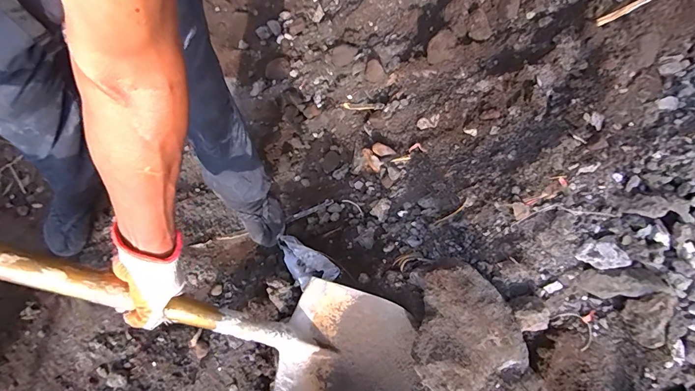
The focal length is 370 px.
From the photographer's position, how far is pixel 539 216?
67.2cm

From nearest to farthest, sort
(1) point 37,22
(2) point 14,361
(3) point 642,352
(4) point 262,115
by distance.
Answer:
1. (1) point 37,22
2. (3) point 642,352
3. (2) point 14,361
4. (4) point 262,115

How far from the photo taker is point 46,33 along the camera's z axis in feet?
1.58

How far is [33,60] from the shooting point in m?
0.52

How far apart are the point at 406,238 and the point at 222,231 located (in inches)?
17.99

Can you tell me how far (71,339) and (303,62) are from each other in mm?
883

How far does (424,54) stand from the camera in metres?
0.90

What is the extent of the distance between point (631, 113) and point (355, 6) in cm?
73.2

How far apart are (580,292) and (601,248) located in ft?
0.28

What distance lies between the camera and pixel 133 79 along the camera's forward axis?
0.905 feet

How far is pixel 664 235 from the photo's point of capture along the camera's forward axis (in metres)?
0.59

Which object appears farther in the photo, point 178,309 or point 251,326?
point 251,326

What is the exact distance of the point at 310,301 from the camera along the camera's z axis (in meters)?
0.66

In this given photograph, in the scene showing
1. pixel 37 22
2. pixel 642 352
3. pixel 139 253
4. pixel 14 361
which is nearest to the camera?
pixel 139 253

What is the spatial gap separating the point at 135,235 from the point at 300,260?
44.4 centimetres

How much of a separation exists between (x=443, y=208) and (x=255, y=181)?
16.18 inches

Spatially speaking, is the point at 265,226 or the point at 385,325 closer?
the point at 385,325

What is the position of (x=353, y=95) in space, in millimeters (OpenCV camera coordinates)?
(15, -263, 983)

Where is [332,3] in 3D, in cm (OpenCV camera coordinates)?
(-4.5, -58.1, 112.9)

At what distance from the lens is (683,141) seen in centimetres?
62.8

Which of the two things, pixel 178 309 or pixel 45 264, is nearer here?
pixel 45 264

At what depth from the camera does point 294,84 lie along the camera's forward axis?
108.9cm

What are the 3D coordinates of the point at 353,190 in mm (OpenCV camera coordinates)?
(14, -13, 936)
